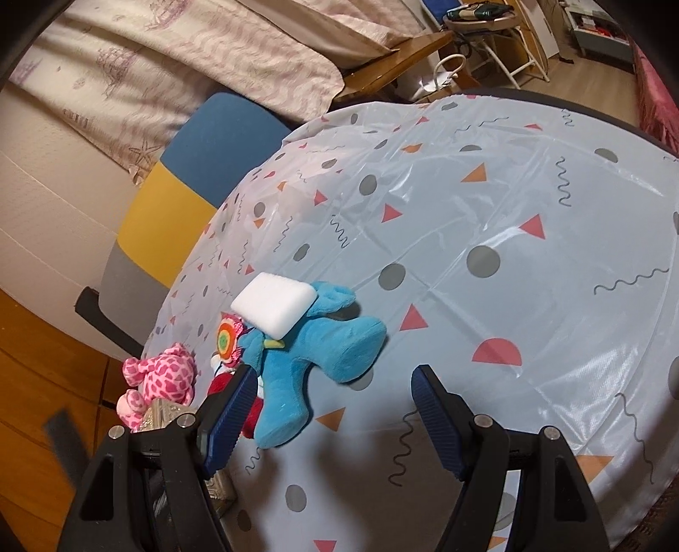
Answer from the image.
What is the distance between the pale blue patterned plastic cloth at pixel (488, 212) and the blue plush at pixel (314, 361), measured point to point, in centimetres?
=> 21.5 cm
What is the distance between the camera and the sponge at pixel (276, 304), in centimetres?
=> 22.9 cm
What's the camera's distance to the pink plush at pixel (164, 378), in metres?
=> 0.358 m
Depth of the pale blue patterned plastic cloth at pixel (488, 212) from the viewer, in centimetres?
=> 20.9 cm
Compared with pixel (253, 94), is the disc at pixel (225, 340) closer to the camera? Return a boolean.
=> true
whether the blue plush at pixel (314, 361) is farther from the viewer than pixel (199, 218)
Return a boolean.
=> false
